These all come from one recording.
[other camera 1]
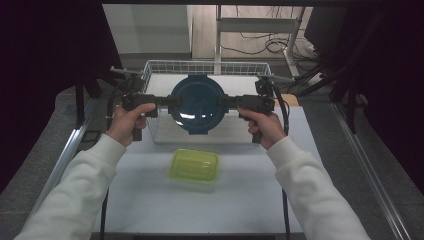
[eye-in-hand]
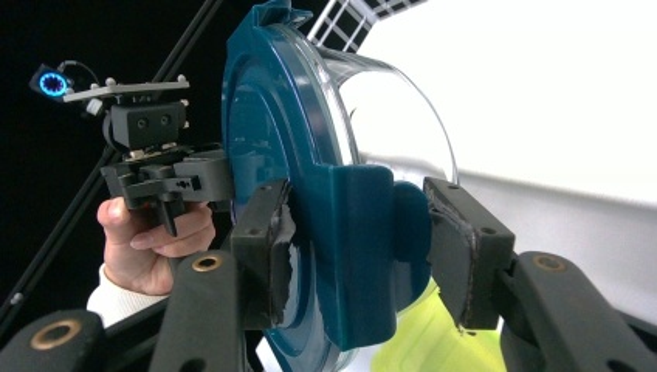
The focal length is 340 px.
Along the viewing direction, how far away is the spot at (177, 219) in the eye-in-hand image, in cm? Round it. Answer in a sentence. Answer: Looking through the camera, the spot at (177, 219) in the eye-in-hand image is about 25 centimetres away.
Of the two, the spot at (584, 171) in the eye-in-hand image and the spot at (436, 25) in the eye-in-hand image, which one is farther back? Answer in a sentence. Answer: Of the spot at (584, 171) in the eye-in-hand image and the spot at (436, 25) in the eye-in-hand image, the camera is farther from the spot at (436, 25) in the eye-in-hand image.
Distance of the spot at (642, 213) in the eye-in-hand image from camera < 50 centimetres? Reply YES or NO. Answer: YES
